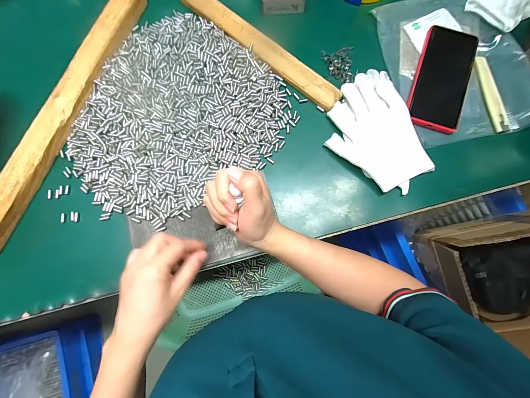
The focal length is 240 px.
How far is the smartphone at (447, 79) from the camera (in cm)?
36.7
